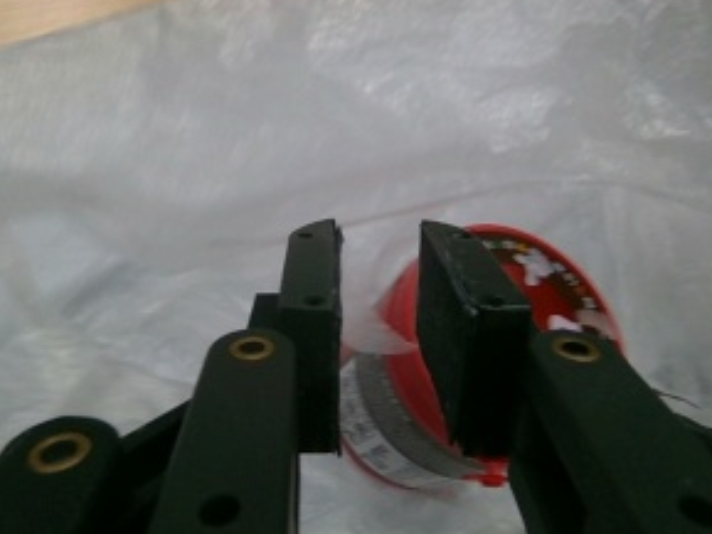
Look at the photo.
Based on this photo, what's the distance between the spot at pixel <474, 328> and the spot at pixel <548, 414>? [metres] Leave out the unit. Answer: 0.015
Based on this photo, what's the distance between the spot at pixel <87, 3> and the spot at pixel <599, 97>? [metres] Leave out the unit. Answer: 0.298
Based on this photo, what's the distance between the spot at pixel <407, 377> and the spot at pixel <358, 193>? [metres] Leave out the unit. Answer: 0.129
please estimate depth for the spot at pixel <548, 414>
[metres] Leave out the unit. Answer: 0.070
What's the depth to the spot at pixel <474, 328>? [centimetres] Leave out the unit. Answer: 7.9
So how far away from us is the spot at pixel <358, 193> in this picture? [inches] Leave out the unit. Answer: 9.6
